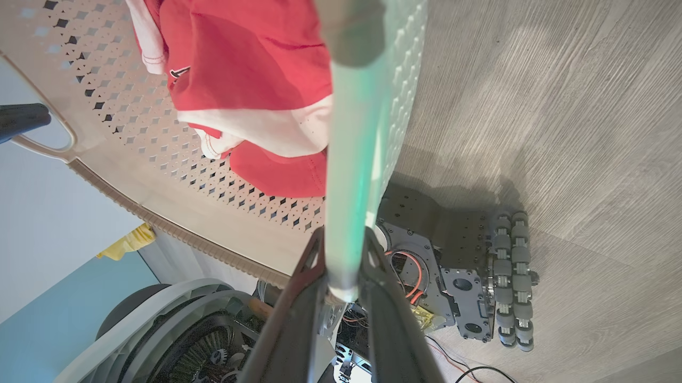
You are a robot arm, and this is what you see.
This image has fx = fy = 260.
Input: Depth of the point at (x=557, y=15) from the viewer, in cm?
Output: 28.1 cm
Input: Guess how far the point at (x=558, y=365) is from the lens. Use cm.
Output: 56.0 cm
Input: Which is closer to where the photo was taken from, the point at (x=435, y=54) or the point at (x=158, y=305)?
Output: the point at (x=158, y=305)
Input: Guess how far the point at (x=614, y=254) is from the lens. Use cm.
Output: 38.2 cm
